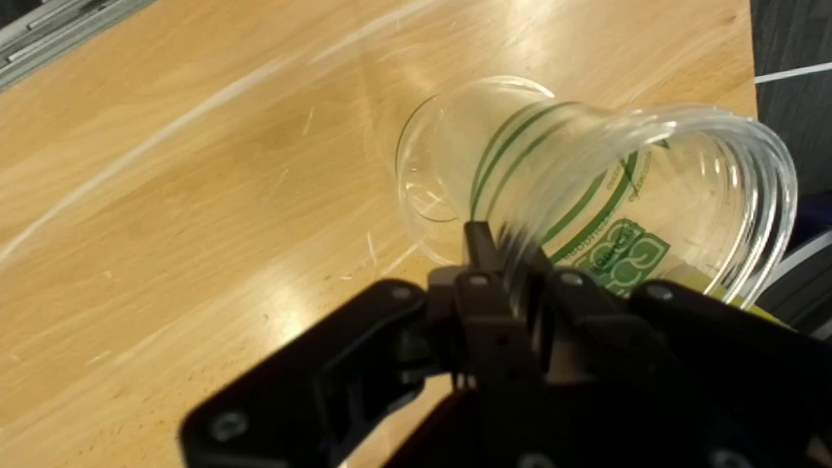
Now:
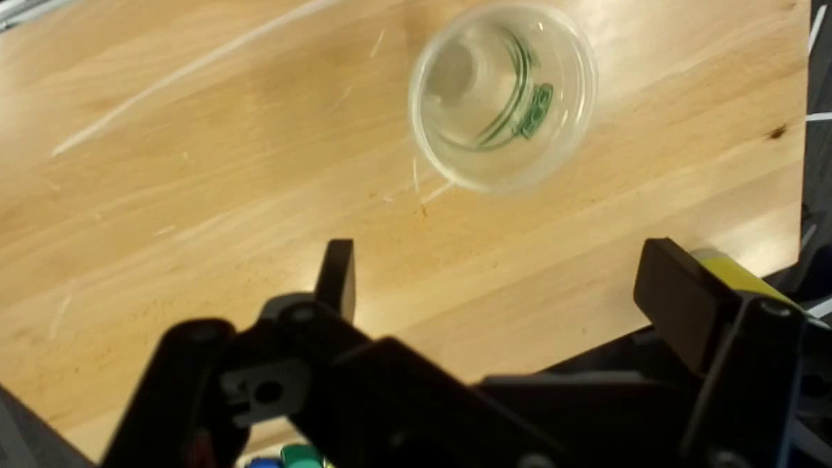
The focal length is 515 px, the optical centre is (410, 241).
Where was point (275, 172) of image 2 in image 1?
[216, 272]
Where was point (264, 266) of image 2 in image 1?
[220, 371]
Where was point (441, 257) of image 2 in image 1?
hidden
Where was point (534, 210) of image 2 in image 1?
hidden
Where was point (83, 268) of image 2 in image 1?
[9, 414]
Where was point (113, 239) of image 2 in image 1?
[39, 377]
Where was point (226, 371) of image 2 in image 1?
on the gripper
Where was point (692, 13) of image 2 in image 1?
[635, 40]
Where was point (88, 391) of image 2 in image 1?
out of view
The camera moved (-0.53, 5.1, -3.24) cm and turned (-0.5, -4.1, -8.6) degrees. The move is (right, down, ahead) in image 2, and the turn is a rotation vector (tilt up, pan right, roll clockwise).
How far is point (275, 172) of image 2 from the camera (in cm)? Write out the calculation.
Same point in image 1: (216, 272)
Lens distortion: small
Without the rotation = (216, 272) rotated by (0.5, 4.1, 8.6) degrees = (255, 241)
Disparity in y = 241 − 172 = 69 px
Pixels from centre = 241 − 241 = 0 px
Depth = (focal length × move down − pixels from centre × move ahead) / disparity = (515 × 5.1 − 0 × (-3.24)) / 69 = (2626.5 − 0) / 69 = 2626.5 / 69 = 38.1 cm
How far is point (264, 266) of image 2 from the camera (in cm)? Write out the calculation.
Same point in image 1: (220, 371)
Lens distortion: small
Without the rotation = (220, 371) rotated by (0.5, 4.1, 8.6) degrees = (245, 337)
Disparity in y = 337 − 266 = 71 px
Pixels from centre = 337 − 241 = 96 px
Depth = (focal length × move down − pixels from centre × move ahead) / disparity = (515 × 5.1 − 96 × (-3.24)) / 71 = (2626.5 − (-311.04)) / 71 = 2937.54 / 71 = 41.4 cm
